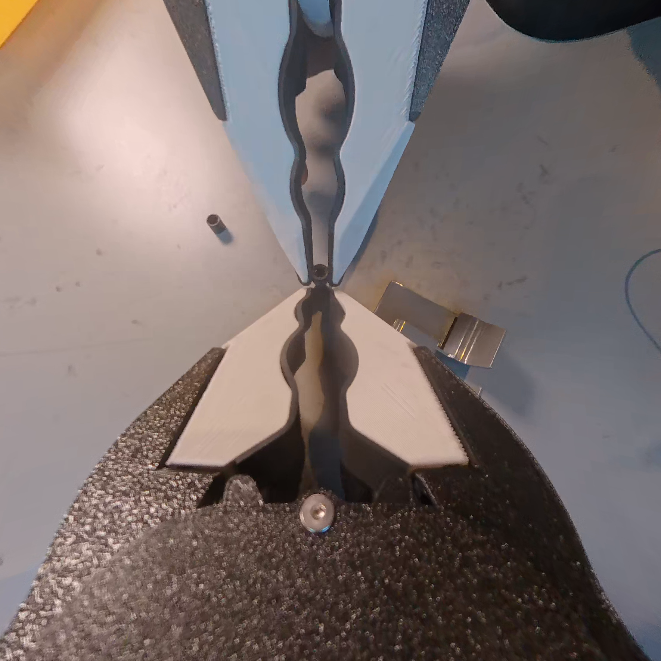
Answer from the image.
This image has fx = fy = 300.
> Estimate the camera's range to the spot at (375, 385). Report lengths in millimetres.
84 millimetres.
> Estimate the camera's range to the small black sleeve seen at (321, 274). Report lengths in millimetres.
134 millimetres.
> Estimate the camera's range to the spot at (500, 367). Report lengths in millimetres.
146 millimetres.
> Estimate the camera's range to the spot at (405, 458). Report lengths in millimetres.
66 millimetres.
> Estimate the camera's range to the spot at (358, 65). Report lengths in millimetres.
90 millimetres.
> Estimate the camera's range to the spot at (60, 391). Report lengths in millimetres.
145 millimetres.
